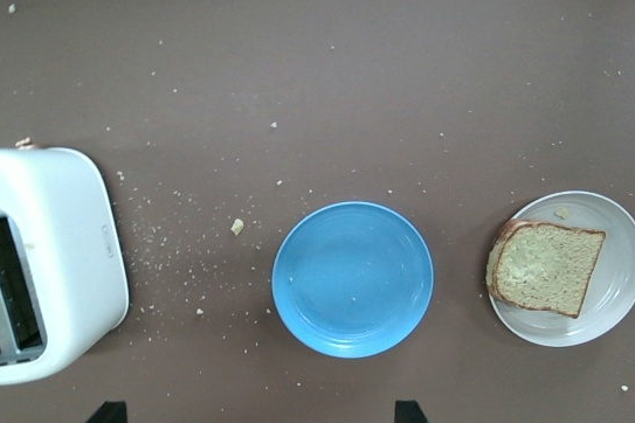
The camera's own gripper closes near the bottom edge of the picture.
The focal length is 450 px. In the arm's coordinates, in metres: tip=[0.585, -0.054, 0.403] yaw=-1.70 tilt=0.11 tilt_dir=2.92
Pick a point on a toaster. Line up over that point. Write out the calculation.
Toaster: at (32, 210)
Going straight down, the gripper lands at: (286, 225)
Offset right in the picture ≈ -0.223 m
Offset up in the picture ≈ 0.044 m
Picture right, in the arm's axes = (cos(yaw), sin(yaw)) = (cos(-1.70), sin(-1.70)) = (-0.129, -0.992)
Picture up, in the arm's axes = (-sin(yaw), cos(yaw)) = (0.992, -0.129)
Move = offset right × picture right + offset up × picture up = -0.223 × (-0.129, -0.992) + 0.044 × (0.992, -0.129) = (0.072, 0.216) m
Target = tip + move = (0.585, -0.054) + (0.072, 0.216) = (0.657, 0.162) m
Distance to move = √(0.072² + 0.216²) = 0.228 m
Already lined up (within 0.02 m)? 0.228 ≥ 0.02, so no
